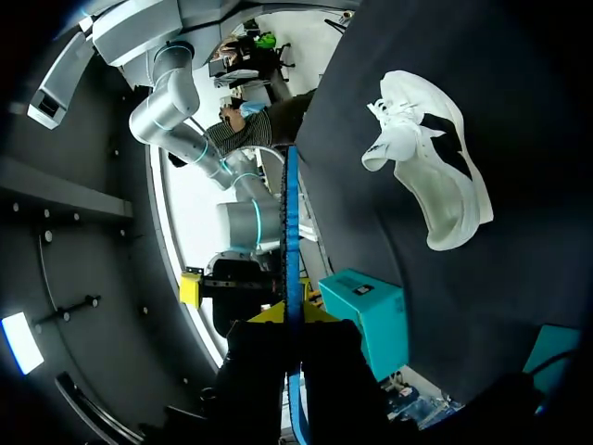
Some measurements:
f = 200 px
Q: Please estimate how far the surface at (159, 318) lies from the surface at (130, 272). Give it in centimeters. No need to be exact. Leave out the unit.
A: 93
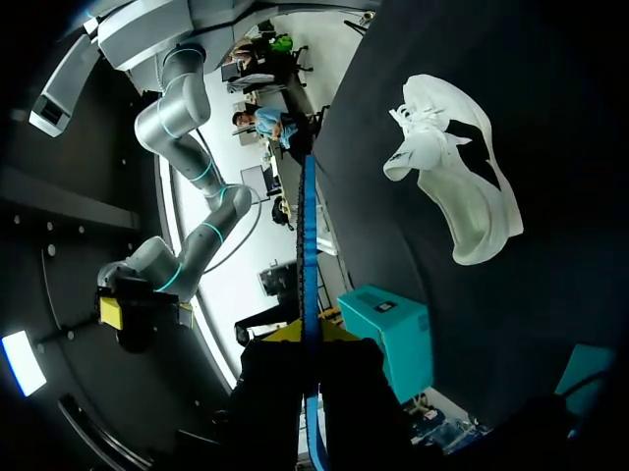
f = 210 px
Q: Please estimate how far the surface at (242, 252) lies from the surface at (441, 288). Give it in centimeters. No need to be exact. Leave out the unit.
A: 310
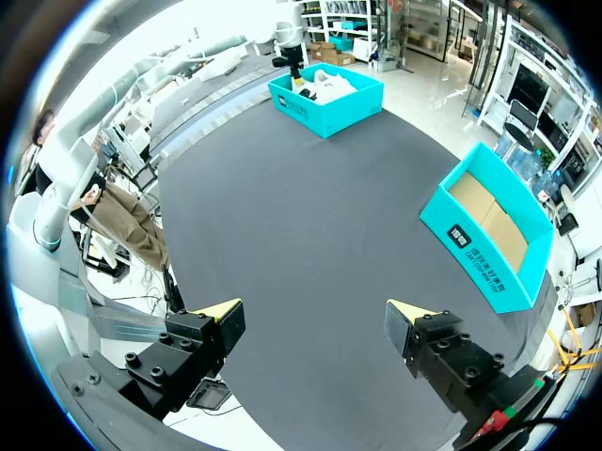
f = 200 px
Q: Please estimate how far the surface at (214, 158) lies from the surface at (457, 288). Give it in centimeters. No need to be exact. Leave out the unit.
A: 91
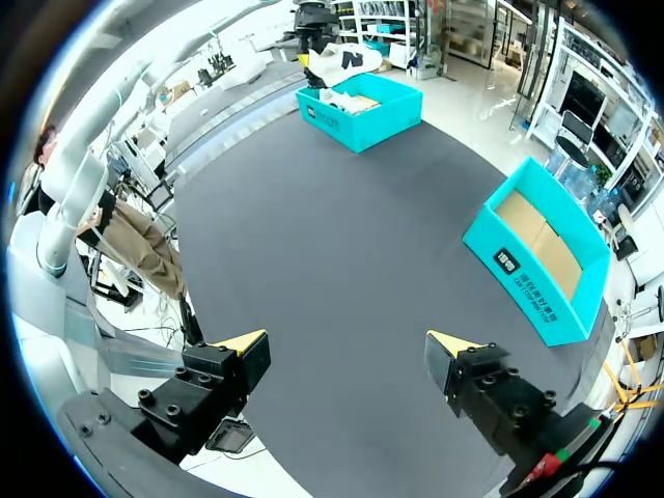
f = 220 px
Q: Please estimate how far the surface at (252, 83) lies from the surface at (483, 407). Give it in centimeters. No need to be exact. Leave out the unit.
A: 199
